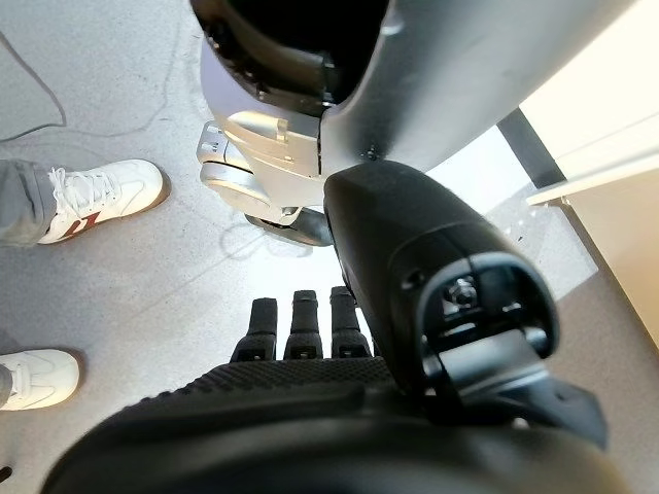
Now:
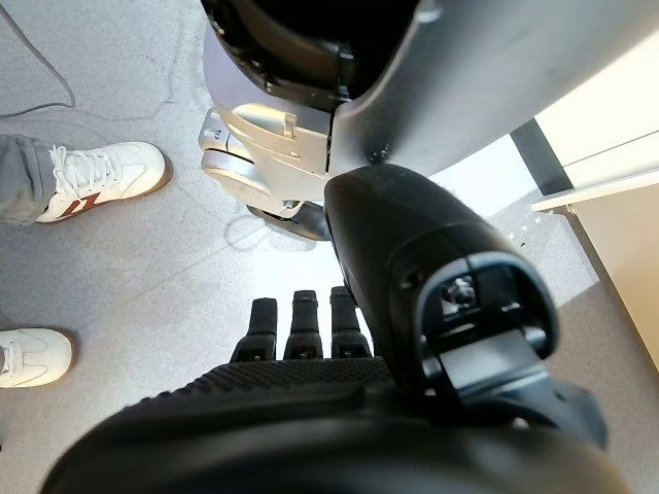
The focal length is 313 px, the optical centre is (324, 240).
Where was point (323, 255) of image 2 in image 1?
[323, 259]
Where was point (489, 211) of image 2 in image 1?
[486, 207]
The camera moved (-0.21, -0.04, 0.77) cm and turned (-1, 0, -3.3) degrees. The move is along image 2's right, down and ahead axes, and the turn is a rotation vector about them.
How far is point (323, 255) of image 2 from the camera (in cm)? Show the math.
Same point in image 1: (323, 259)
Lens distortion: small
Without the rotation = (323, 259) rotated by (1, 0, 3.3) degrees = (322, 253)
Disparity in y = 253 - 255 = -2 px, too small to triangulate
Depth ≈ 85.0 cm
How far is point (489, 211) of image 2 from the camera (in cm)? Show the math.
Same point in image 1: (486, 207)
Lens distortion: small
Without the rotation = (486, 207) rotated by (1, 0, 3.3) degrees = (488, 211)
Disparity in x = 488 - 489 = -1 px, too small to triangulate
Depth ≈ 82.3 cm
